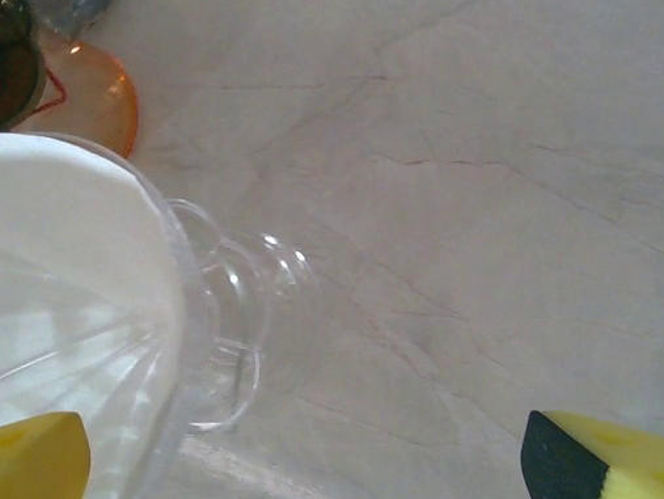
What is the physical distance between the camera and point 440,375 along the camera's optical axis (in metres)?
0.273

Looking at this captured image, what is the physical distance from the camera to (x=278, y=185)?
0.982ft

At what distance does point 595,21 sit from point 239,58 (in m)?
0.200

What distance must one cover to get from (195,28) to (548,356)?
0.281 m

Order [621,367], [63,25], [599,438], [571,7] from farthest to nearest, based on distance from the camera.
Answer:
1. [63,25]
2. [571,7]
3. [621,367]
4. [599,438]

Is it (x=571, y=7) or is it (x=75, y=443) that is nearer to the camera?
(x=75, y=443)

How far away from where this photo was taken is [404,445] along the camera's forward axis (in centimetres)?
27.2

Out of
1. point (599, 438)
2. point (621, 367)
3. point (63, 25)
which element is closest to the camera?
point (599, 438)

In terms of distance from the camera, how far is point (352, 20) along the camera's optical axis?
0.994 feet

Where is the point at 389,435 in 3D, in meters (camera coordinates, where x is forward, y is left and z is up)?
(0.274, -0.030, -0.098)

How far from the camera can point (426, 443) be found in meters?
0.271

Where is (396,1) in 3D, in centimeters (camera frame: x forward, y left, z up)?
(30.0, -3.7, 14.4)

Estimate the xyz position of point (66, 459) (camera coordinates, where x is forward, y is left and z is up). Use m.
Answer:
(0.083, 0.044, -0.035)

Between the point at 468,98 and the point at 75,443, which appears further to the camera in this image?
the point at 468,98

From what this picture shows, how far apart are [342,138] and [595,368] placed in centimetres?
17.8

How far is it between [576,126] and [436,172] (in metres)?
0.075

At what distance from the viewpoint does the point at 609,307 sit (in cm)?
26.4

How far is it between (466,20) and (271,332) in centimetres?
20.7

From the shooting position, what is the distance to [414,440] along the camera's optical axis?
0.272 m

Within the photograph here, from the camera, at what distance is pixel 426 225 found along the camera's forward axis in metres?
0.283

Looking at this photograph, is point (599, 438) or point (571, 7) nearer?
point (599, 438)

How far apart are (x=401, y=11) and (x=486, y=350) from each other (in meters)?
0.196

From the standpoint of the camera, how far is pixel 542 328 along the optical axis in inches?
10.56
